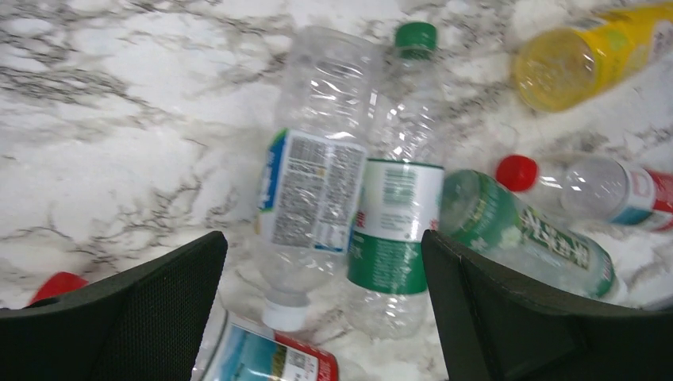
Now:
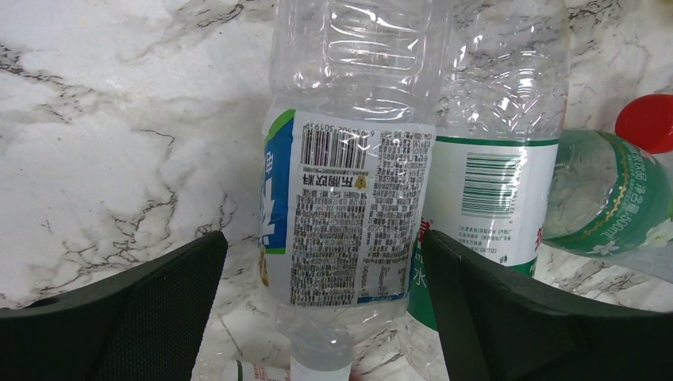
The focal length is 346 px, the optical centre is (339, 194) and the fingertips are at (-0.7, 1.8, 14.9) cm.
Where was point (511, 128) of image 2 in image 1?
[411, 156]
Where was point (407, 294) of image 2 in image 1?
[346, 253]
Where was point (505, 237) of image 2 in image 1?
[408, 221]
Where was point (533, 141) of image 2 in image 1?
[425, 164]
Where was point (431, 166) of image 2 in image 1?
[364, 173]
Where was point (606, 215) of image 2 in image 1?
[475, 218]
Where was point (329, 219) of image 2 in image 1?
[301, 191]
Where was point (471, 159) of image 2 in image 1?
[387, 171]
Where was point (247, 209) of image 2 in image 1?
[245, 200]
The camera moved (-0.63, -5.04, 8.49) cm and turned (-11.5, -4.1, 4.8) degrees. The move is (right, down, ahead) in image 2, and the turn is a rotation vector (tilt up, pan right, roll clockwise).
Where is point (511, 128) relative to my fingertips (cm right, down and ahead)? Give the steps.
Same point in image 1: (411, 156)
Lens distortion: small
With the camera's turn undone = (411, 156) rotated by (11.5, 4.1, -4.8) degrees = (435, 74)
Shift in x = 435 - 511 = -76 px
Pixels from centre = 435 - 339 = 96 px
Depth = (focal length × move right - pixels from centre × move ahead) / shift = (346 × (-0.63) - 96 × 8.49) / (-76) = (-217.98 - 815.04) / (-76) = -1033.02 / (-76) = 13.6 cm
Right of the camera = (x - centre x) × depth / focal length = (511 - 339) × 13.6 / 346 = 6.8 cm
Down from the camera = (y - centre y) × depth / focal length = (128 - 194) × 13.6 / 346 = -2.6 cm
Offset = (right, down, depth) - fingertips = (6.8, -2.6, 13.6) - (-0.7, 1.8, 14.9) = (7.5, -4.4, -1.3) cm
Would closing now pinch that exact spot? no
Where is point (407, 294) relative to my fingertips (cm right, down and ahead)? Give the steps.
Same point in image 1: (346, 253)
Lens distortion: small
With the camera's turn undone = (346, 253) rotated by (11.5, 4.1, -4.8) degrees = (373, 181)
Shift in y = 181 - 294 = -113 px
Pixels from centre = 181 - 194 = -13 px
Depth = (focal length × move down - pixels from centre × move ahead) / shift = (346 × (-5.04) - (-13) × 8.49) / (-113) = (-1743.84 - (-110.37)) / (-113) = -1633.47 / (-113) = 14.5 cm
Right of the camera = (x - centre x) × depth / focal length = (407 - 339) × 14.5 / 346 = 2.8 cm
Down from the camera = (y - centre y) × depth / focal length = (294 - 194) × 14.5 / 346 = 4.2 cm
Offset = (right, down, depth) - fingertips = (2.8, 4.2, 14.5) - (-0.7, 1.8, 14.9) = (3.5, 2.4, -0.4) cm
Would closing now pinch that exact spot? maybe
